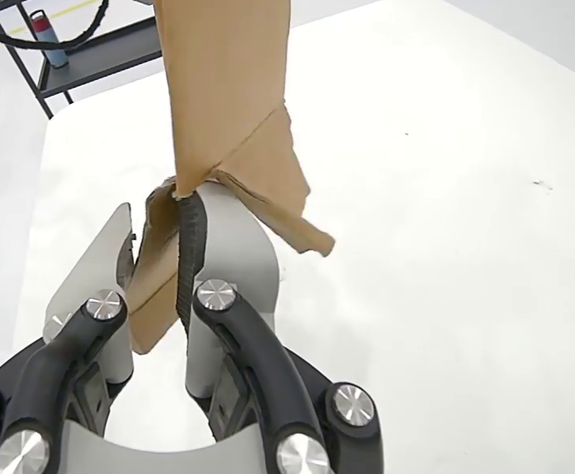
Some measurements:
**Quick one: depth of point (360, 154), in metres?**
0.392

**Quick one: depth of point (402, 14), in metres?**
0.545

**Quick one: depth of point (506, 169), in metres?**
0.367

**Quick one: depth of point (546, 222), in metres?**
0.333

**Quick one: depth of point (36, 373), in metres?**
0.062

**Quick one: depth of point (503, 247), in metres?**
0.323

